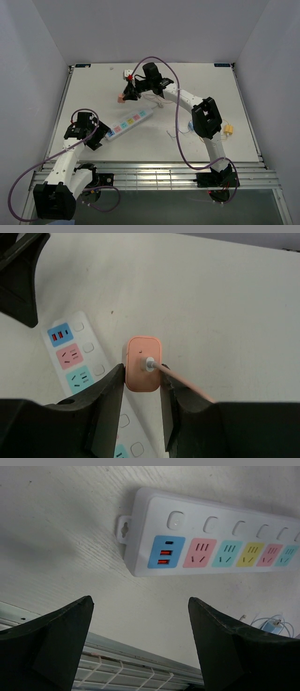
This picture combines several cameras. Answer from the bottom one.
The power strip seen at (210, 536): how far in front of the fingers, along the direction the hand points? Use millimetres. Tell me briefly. 73 mm in the pointing direction.
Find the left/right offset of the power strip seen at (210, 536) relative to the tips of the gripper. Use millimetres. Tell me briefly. 71 mm to the right or so.
